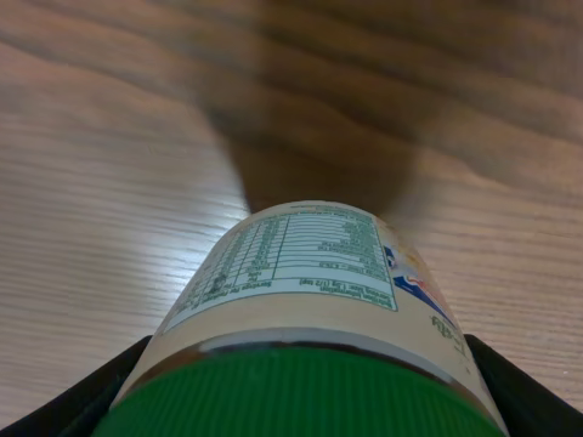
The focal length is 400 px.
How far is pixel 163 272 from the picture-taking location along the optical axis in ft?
0.511

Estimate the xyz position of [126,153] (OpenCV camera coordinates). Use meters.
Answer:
(-0.057, -0.023, 0.139)

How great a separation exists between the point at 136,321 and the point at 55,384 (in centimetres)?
5.5

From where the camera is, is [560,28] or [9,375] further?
[9,375]

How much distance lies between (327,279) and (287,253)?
0.012m

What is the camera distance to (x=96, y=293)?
160 millimetres

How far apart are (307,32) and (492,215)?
0.303 feet

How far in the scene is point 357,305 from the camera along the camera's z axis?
0.066 m

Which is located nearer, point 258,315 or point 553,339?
point 258,315

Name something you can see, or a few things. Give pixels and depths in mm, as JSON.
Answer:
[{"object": "cream label", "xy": [301, 260], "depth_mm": 77}]

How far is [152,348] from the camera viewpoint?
0.229 ft

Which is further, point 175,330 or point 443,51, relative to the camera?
point 443,51

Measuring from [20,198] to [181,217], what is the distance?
0.194 ft

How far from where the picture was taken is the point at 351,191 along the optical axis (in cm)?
14.2

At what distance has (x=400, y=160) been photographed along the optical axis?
0.449ft

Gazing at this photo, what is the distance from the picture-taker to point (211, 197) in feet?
0.471

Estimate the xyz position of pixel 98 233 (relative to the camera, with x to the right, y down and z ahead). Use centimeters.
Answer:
(-7.2, 0.6, 15.0)

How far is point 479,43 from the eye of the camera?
122 mm
